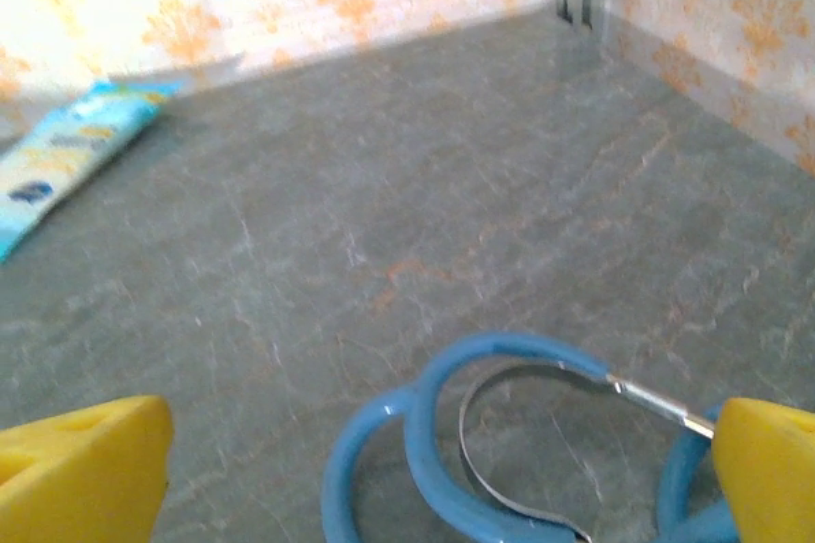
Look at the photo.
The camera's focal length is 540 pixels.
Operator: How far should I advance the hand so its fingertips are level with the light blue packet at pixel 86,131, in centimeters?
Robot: It's 27.2 cm.
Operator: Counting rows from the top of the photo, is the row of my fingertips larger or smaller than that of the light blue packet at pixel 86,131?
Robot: The row number is larger for the fingertips.
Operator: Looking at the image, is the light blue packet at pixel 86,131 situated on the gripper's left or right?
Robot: It's left for the light blue packet at pixel 86,131.
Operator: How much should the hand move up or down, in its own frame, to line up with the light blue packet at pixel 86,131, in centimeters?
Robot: In the gripper frame, the vertical correction needed to align with the light blue packet at pixel 86,131 is 2.6 cm down.
